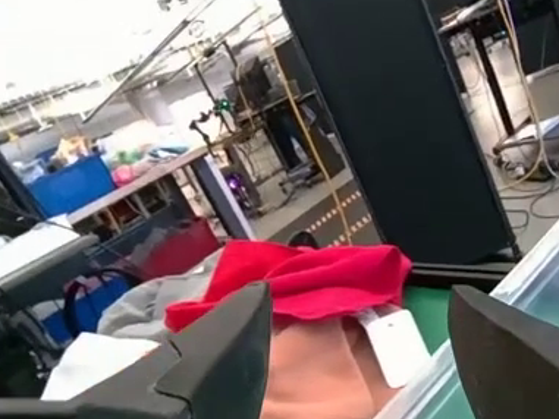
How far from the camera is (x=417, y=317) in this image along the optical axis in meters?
0.415

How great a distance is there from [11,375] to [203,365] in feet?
2.453

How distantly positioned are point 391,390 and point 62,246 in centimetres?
104.6

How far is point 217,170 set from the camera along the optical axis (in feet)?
11.471

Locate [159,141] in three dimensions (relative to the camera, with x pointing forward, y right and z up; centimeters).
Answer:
(335.1, -82.0, 46.7)

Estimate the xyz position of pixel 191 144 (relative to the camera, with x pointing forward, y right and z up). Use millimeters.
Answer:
(3349, -600, 449)

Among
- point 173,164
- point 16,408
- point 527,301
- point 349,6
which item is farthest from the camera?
point 173,164

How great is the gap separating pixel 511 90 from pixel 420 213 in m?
2.122

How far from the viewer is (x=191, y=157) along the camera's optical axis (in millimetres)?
3073

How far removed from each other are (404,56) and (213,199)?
6.402 feet

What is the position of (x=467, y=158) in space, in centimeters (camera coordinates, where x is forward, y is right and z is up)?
(198.0, 81.0, 21.7)

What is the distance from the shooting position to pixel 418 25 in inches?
72.54

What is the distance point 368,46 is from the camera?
1.945m

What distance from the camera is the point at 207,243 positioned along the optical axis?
333.0 cm

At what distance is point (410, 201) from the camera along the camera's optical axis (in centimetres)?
216.1

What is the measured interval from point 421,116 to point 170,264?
180.9 centimetres

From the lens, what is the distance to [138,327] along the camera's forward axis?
68.8cm

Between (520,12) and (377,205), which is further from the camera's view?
(520,12)

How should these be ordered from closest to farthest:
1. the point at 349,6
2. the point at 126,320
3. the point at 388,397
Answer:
1. the point at 388,397
2. the point at 126,320
3. the point at 349,6

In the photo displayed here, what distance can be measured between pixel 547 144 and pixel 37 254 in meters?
3.264

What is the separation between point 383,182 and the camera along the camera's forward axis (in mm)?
2179

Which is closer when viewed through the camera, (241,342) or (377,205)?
(241,342)

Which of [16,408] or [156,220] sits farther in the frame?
[156,220]
